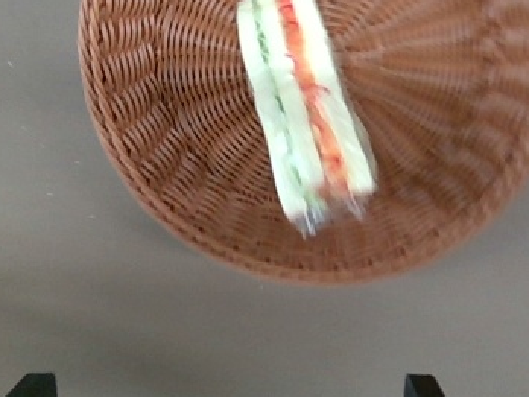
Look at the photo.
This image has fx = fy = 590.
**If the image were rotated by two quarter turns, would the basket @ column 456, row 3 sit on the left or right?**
left

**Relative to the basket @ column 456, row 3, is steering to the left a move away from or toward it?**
away from

